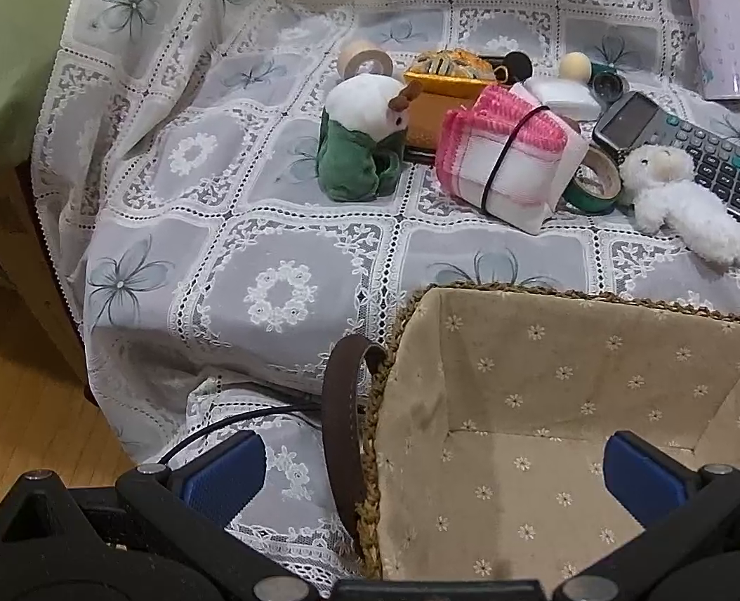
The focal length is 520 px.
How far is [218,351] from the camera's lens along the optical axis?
1.033 ft

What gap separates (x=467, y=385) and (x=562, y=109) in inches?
10.33

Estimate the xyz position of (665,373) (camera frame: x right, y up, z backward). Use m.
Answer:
(0.172, -0.043, -0.270)

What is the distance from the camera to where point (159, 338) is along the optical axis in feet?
1.04

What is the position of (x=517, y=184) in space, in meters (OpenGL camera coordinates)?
(0.085, 0.069, -0.293)

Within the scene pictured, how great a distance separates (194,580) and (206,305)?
0.863 ft

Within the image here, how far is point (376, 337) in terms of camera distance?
29.5cm

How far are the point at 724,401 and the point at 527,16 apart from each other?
18.08 inches

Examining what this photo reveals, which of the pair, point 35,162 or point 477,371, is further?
point 35,162

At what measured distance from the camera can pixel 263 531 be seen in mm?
234

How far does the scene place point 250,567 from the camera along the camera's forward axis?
6.5 cm

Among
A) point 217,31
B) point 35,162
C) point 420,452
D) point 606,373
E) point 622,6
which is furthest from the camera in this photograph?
point 217,31

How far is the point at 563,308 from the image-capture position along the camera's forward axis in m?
0.27

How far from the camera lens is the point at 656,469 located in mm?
101

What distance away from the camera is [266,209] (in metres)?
0.35

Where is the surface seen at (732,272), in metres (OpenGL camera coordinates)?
(0.223, 0.019, -0.268)

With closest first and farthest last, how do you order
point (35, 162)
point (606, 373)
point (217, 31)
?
point (606, 373)
point (35, 162)
point (217, 31)

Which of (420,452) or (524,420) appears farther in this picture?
(524,420)

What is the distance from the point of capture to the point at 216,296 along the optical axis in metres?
0.31

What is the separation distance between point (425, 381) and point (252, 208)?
176 millimetres

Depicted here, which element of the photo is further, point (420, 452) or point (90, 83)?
point (90, 83)

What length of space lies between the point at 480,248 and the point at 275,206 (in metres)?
0.14
